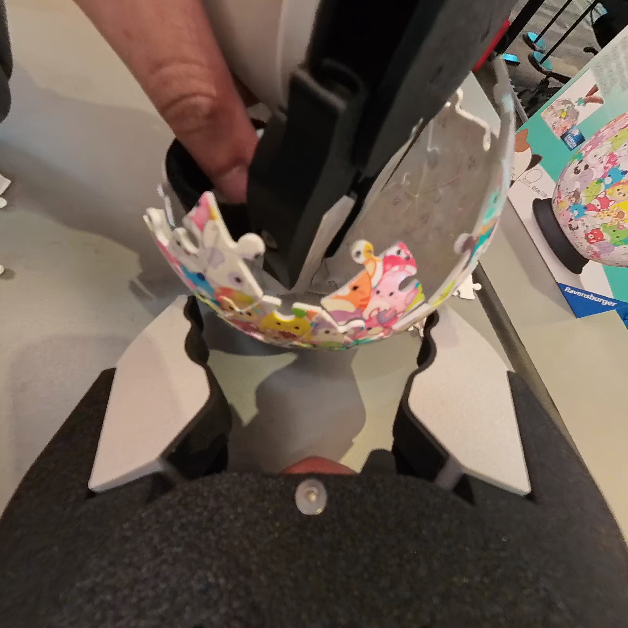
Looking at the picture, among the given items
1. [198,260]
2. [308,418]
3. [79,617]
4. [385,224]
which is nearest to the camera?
[79,617]

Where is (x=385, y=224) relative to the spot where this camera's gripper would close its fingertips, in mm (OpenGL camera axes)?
(36, 34, 13)

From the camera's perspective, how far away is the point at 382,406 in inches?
6.54

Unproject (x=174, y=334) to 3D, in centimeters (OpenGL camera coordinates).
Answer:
(-5.0, -0.7, -9.4)

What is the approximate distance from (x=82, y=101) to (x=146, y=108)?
0.04m

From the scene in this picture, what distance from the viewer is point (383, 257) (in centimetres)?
7.1

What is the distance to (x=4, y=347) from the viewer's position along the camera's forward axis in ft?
0.39

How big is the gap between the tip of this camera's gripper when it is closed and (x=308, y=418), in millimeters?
70

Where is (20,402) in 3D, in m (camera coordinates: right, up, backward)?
(-0.128, -0.039, -0.115)

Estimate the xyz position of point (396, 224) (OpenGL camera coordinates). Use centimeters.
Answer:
(3.9, 4.2, -12.5)

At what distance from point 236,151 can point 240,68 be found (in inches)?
0.72

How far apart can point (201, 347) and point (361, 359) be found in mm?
105

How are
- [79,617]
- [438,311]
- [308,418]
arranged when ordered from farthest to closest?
1. [308,418]
2. [438,311]
3. [79,617]

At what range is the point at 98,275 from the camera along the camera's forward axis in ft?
0.46

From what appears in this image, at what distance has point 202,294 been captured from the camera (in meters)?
0.09

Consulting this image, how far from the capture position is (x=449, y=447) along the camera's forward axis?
0.201 ft

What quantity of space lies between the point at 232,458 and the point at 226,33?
0.16 m

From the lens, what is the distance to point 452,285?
0.09 meters

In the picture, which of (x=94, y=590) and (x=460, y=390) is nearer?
(x=94, y=590)

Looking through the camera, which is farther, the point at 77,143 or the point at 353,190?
the point at 77,143

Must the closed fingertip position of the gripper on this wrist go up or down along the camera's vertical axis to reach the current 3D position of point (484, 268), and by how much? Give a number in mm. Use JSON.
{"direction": "up", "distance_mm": 31}

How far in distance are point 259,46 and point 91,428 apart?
9.7cm

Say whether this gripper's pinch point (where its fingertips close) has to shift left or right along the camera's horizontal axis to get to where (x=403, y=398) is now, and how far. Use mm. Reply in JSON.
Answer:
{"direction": "right", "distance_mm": 25}

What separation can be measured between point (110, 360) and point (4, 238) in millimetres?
82

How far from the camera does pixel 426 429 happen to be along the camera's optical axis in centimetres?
6.5

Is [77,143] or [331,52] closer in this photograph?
[331,52]

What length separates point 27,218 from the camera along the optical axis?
138 mm
